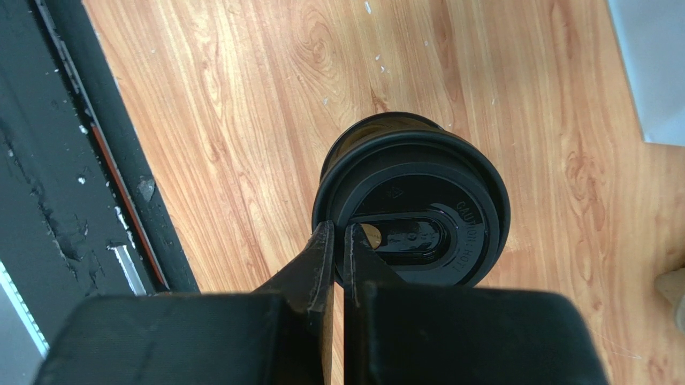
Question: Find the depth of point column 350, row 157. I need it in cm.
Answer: 14.5 centimetres

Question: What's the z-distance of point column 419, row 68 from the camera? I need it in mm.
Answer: 281 millimetres

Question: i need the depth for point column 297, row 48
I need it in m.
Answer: 0.275 metres

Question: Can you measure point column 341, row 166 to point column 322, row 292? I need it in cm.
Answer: 7.7 centimetres

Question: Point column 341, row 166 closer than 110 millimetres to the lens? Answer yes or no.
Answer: no

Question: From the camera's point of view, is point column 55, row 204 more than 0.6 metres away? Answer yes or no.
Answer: no

